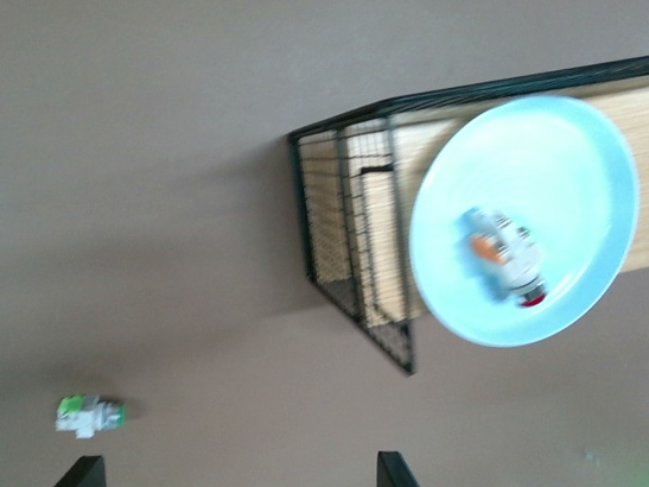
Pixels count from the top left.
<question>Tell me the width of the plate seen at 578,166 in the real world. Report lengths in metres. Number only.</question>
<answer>0.188</answer>
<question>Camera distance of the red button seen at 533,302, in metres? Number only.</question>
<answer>0.339</answer>
